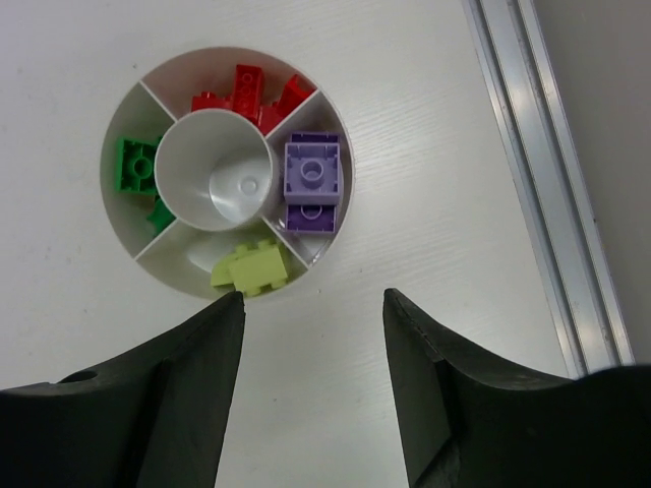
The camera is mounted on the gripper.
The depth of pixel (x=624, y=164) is 315 millimetres.
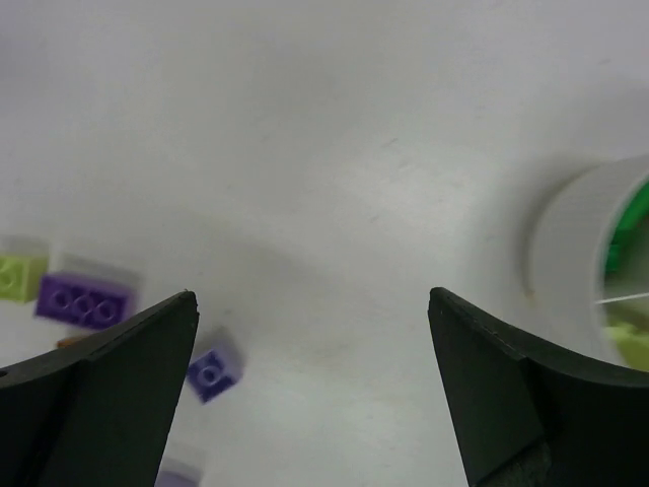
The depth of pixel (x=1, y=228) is 296 millimetres.
